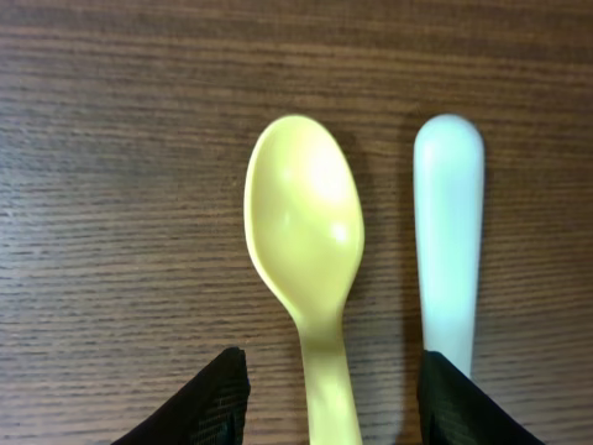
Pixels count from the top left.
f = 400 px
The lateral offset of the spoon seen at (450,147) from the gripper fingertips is three centimetres to the right.
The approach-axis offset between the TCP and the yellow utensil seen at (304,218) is three centimetres.
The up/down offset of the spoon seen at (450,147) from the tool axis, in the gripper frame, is four centimetres up.
